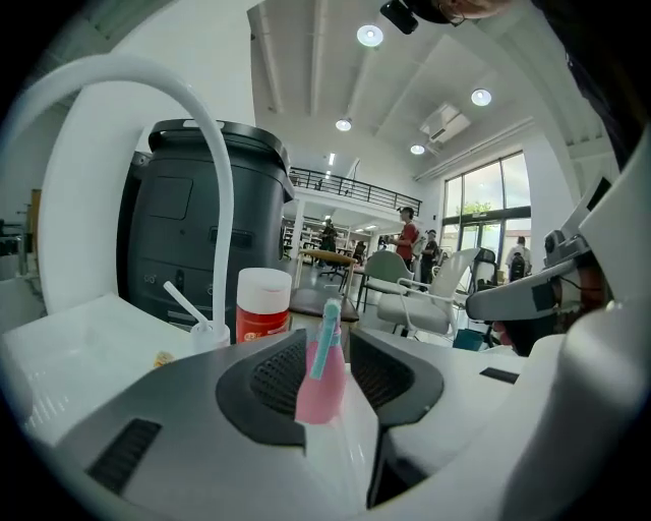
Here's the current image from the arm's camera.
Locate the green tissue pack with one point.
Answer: Not in view.
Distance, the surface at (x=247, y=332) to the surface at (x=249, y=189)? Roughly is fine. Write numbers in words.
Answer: Forty-one centimetres.
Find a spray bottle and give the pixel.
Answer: (x=317, y=393)
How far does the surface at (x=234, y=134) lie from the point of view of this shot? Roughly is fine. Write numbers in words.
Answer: Thirty-one centimetres.
